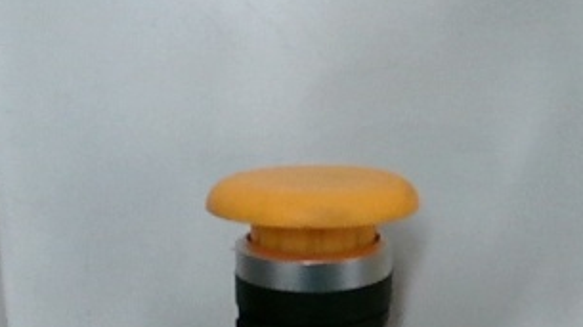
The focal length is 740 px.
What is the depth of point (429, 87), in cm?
21.6
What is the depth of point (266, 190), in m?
0.156
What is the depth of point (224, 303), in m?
0.227
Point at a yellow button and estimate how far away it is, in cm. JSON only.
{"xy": [308, 211], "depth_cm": 15.0}
